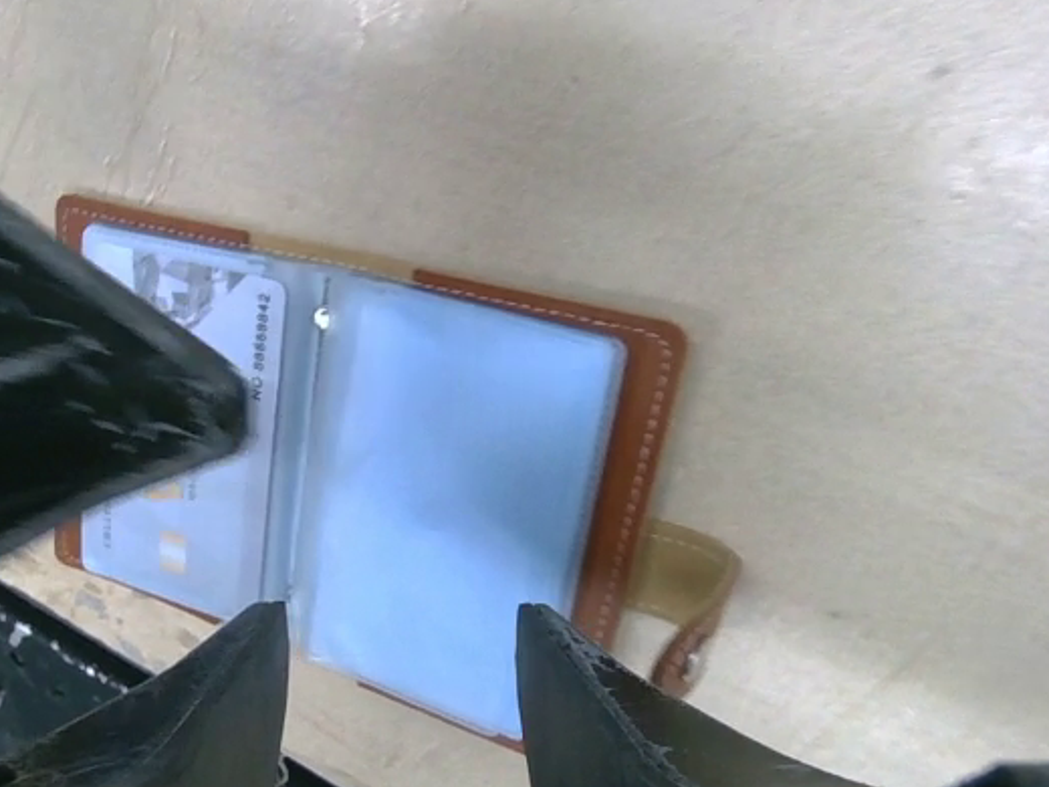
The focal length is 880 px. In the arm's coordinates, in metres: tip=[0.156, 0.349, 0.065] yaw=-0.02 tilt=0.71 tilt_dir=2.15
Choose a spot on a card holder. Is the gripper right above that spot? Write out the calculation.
Card holder: at (432, 491)
Going straight down, the gripper lands at: (491, 555)
Gap right in the image ≈ -0.013 m
Gap up in the image ≈ 0.012 m
Image right, in the arm's axes = (cos(yaw), sin(yaw)) = (cos(-0.02), sin(-0.02)) = (1.000, -0.020)
Image up, in the arm's axes = (-sin(yaw), cos(yaw)) = (0.020, 1.000)
Move = gap right * image right + gap up * image up = -0.013 * (1.000, -0.020) + 0.012 * (0.020, 1.000) = (-0.013, 0.012) m
Goal = tip + move = (0.156, 0.349) + (-0.013, 0.012) = (0.143, 0.361) m
Distance to move = sqrt((-0.013)^2 + 0.012^2) = 0.018 m
Lined up (within 0.02 m)? 0.018 < 0.02, so yes
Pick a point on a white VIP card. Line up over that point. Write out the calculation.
White VIP card: at (170, 537)
Going straight down, the gripper lands at: (491, 555)
Gap right in the image ≈ -0.088 m
Gap up in the image ≈ -0.010 m, ignoring height (the point only appears above the landing spot because of the viewpoint)
Image right, in the arm's axes = (cos(yaw), sin(yaw)) = (cos(-0.02), sin(-0.02)) = (1.000, -0.020)
Image up, in the arm's axes = (-sin(yaw), cos(yaw)) = (0.020, 1.000)
Move = gap right * image right + gap up * image up = -0.088 * (1.000, -0.020) + (-0.010) * (0.020, 1.000) = (-0.088, -0.008) m
Goal = tip + move = (0.156, 0.349) + (-0.088, -0.008) = (0.068, 0.341) m
Distance to move = sqrt((-0.088)^2 + (-0.008)^2) = 0.088 m
Lined up to begin with (within 0.02 m)? 0.088 >= 0.02, so no
